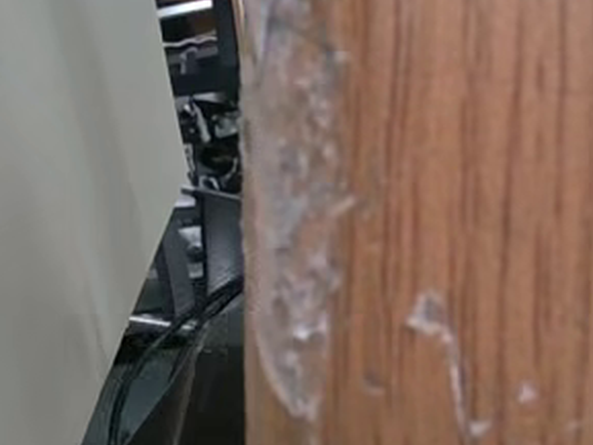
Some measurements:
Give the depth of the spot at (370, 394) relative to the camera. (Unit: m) 0.061
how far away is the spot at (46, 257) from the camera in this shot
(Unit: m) 0.302
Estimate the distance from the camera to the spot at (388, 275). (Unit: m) 0.061
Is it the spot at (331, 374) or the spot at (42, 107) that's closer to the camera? spot at (331, 374)
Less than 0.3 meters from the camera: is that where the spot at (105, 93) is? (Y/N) N.
